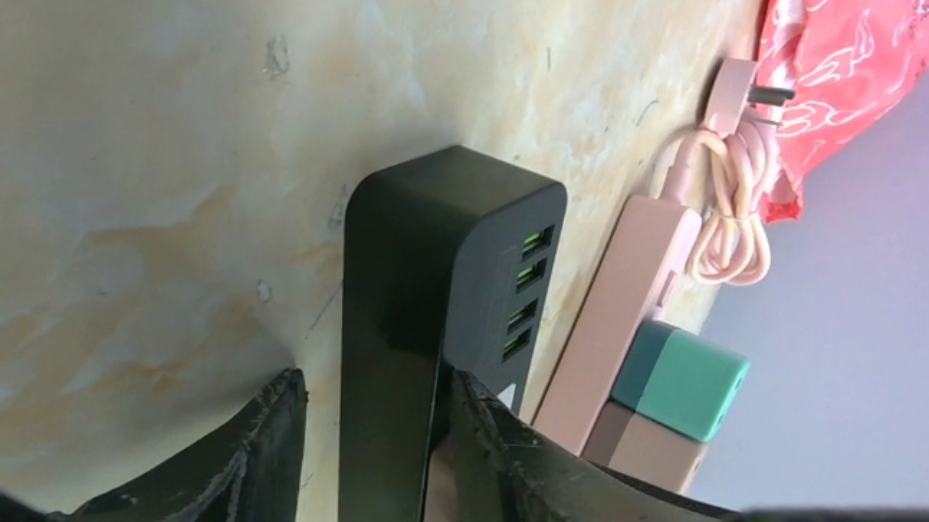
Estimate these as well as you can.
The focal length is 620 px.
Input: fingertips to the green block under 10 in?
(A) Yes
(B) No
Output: A
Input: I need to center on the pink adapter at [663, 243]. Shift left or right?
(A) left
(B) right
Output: B
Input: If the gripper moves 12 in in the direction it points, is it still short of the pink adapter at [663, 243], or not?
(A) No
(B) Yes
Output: A
